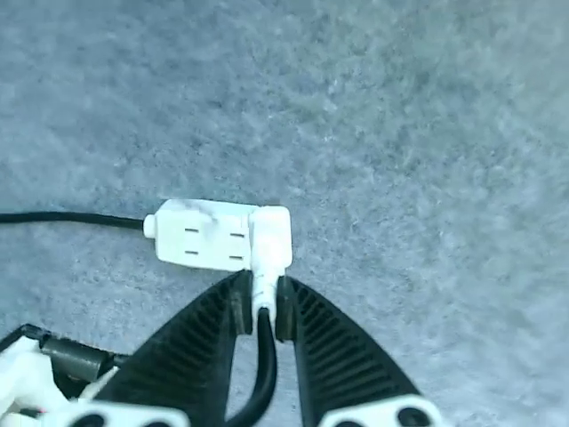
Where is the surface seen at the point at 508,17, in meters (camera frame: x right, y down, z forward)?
(0.088, -0.081, 0.164)

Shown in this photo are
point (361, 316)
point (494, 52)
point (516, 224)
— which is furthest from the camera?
point (361, 316)

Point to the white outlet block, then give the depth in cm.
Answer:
(203, 236), 18.9 cm

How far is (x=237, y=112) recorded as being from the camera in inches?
7.20

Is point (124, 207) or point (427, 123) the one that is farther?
point (124, 207)

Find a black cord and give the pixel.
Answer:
(70, 218)

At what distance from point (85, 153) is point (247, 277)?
4.64 inches

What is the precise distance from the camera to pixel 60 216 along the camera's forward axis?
0.676 feet

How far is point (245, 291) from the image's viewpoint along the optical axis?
0.399 ft

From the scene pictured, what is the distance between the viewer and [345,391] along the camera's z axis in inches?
3.34

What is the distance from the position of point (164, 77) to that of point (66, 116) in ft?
0.17

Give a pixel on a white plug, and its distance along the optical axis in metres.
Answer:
(271, 232), 0.140 metres

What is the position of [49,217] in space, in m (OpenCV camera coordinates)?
(-0.126, 0.002, 0.207)

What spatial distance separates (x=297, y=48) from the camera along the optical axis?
0.565ft

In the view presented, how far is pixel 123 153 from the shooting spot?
193 mm

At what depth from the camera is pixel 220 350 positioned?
9.7 cm

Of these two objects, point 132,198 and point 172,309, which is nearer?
point 132,198

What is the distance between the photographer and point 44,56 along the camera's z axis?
0.590 feet

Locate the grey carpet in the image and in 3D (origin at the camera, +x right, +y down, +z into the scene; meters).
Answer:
(400, 133), at (0.048, -0.037, 0.182)

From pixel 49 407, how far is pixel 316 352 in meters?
0.20

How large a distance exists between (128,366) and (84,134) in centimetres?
14.2
